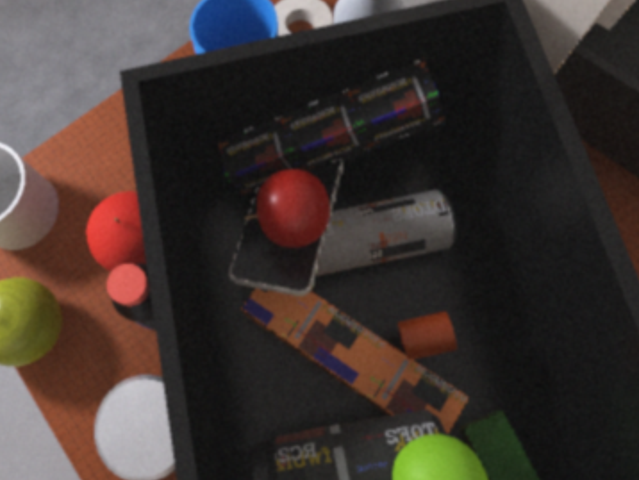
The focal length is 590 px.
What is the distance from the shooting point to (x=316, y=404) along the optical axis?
0.52m

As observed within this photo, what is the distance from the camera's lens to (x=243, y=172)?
497 millimetres

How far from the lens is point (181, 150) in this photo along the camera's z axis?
54.4cm

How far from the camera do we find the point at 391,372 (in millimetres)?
496

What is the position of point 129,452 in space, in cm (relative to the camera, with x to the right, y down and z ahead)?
(-15.7, 17.5, 47.8)

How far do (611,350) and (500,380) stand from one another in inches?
5.23

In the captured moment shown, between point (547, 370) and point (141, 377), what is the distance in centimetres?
34.1

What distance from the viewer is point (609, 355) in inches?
16.57

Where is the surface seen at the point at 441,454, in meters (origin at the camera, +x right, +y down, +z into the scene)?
(0.069, 0.125, 0.362)

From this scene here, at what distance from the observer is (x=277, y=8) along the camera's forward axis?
610mm

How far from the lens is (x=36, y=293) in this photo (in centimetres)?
48.7

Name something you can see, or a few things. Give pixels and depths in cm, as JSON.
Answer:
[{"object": "block", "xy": [504, 463], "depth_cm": 49.9}, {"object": "box", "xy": [334, 127], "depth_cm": 48.3}, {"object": "cylinder", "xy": [427, 336], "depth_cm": 47.6}]

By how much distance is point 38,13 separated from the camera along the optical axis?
0.82 meters

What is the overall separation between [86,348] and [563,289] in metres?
0.41

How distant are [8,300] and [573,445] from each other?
47.8 centimetres
